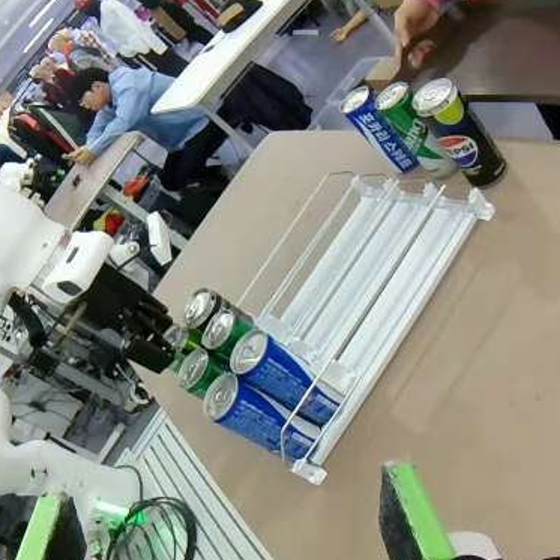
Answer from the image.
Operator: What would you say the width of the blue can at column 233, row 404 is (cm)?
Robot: about 4.6 centimeters
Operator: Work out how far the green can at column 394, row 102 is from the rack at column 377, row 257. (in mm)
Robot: about 202 millimeters
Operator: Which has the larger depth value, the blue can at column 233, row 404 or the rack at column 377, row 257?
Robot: the rack
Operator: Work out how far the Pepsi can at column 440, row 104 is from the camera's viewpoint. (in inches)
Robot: about 21.4 inches
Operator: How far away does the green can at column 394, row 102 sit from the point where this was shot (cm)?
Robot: about 62.8 centimeters
